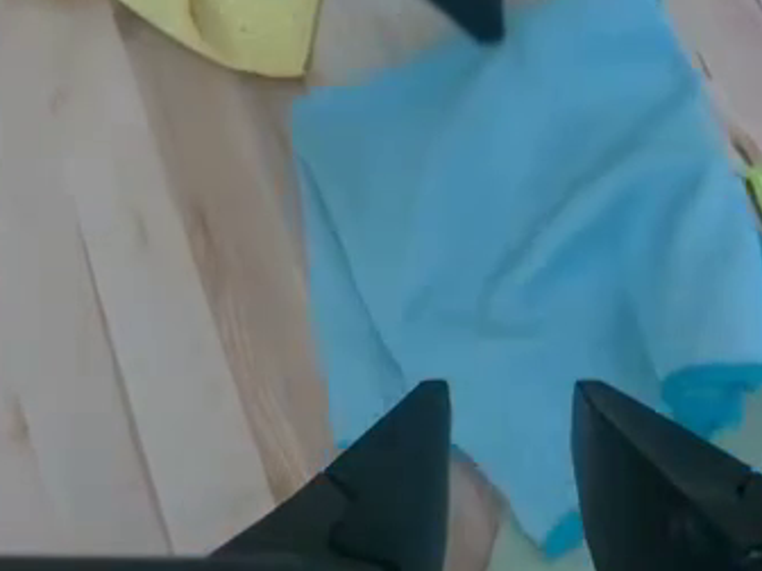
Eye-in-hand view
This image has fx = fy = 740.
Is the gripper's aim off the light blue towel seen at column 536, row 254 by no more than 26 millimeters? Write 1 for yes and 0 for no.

0

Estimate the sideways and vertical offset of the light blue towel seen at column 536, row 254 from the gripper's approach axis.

right by 1.2 inches, then down by 1.6 inches

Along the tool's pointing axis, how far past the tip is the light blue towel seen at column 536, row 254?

~7.8 inches

